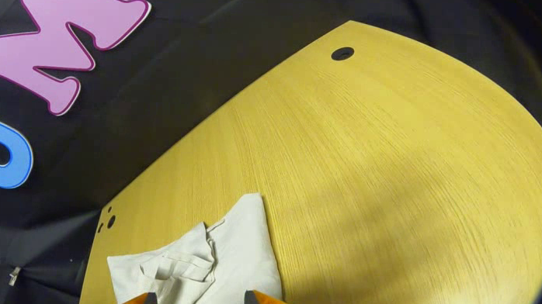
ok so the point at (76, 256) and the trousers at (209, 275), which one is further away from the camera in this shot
the point at (76, 256)
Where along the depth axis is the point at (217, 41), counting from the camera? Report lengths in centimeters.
about 47.5cm
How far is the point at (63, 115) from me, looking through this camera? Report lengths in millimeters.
about 425mm
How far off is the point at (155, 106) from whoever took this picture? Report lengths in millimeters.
about 531mm
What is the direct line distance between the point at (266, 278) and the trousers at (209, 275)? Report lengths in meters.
about 0.086m
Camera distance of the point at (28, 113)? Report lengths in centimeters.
about 36.8cm
